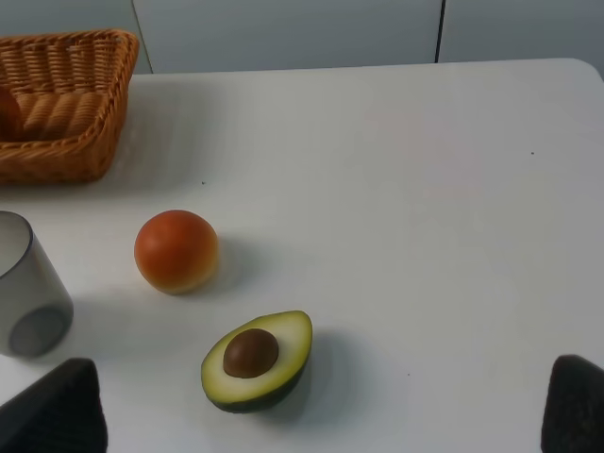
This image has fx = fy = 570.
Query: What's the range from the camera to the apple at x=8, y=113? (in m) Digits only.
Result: 0.561
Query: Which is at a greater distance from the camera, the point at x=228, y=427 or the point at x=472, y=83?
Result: point at x=472, y=83
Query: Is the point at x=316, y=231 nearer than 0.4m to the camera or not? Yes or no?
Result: No.
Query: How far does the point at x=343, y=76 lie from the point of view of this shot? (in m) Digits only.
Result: 0.649
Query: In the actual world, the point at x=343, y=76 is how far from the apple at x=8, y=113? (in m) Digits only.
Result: 0.348
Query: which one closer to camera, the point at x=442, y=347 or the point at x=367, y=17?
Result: point at x=442, y=347
